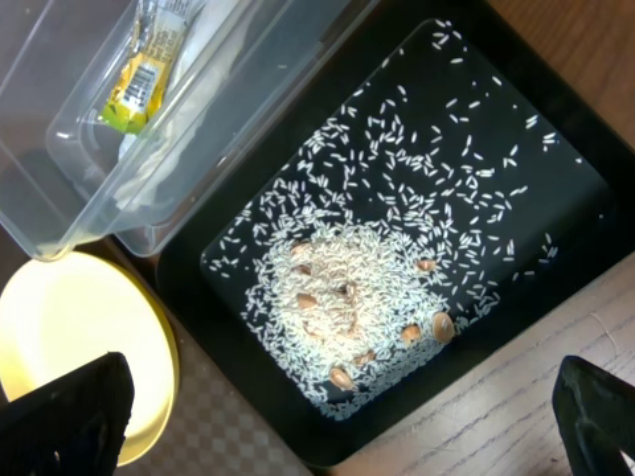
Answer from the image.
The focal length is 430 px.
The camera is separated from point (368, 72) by 10.9 inches.
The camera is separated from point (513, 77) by 9.7 inches.
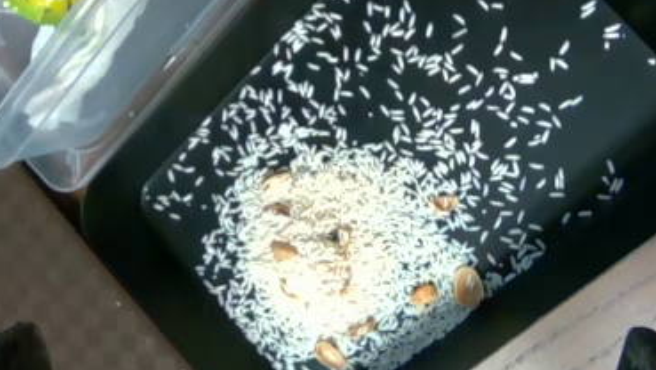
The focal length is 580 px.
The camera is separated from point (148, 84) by 12.2 inches.
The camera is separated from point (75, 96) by 11.2 inches.
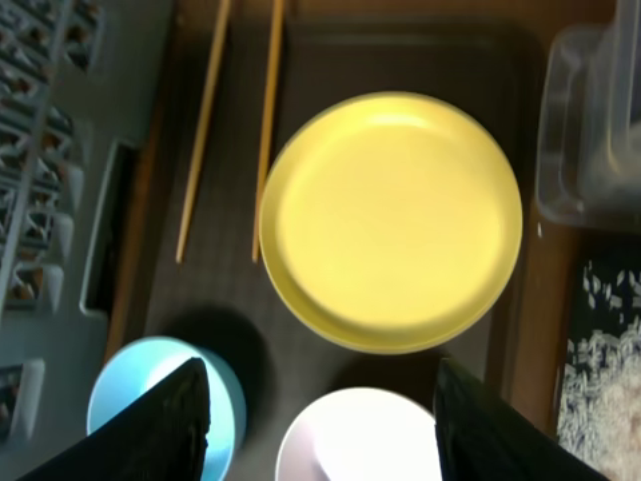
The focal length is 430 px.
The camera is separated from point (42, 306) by 12.5 inches.
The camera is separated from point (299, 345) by 12.9 inches.
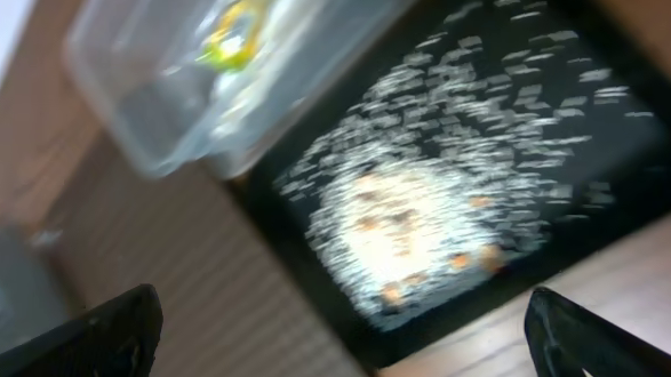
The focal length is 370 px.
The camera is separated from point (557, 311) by 3.2 inches.
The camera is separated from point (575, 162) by 9.5 inches.
